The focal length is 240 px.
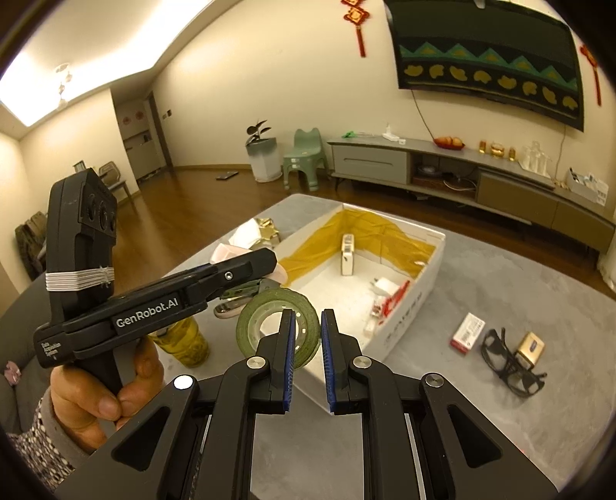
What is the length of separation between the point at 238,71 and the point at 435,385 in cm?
315.7

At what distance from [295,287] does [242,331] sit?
1.098 ft

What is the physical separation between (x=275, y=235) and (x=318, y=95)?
1.89 meters

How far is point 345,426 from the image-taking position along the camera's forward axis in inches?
9.77

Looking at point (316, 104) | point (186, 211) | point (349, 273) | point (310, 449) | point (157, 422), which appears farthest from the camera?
point (186, 211)

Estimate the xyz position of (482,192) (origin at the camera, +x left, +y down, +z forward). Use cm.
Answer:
(-108.5, -37.7, 111.2)

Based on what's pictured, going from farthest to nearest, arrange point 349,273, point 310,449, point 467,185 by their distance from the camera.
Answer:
point 467,185 > point 349,273 > point 310,449

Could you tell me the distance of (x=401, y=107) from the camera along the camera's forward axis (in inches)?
56.67

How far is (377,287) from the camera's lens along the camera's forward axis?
41.6cm

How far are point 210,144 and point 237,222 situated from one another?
7.572 feet

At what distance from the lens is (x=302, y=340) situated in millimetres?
118

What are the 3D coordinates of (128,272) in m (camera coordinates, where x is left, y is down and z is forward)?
(1.413, 0.139, 1.513)

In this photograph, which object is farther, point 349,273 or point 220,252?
point 349,273

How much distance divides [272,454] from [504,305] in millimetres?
471

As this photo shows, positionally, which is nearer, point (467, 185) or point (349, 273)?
point (349, 273)

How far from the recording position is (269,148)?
223.9 cm

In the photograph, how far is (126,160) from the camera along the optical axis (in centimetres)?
312.6

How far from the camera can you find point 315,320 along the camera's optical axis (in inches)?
4.85

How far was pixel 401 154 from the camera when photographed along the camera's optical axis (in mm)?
1373

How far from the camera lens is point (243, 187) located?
247.9cm

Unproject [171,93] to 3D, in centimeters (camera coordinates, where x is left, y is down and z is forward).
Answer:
(256.6, -309.4, 323.4)

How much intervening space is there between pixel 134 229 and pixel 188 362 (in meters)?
2.60

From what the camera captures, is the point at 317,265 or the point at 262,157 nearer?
the point at 317,265
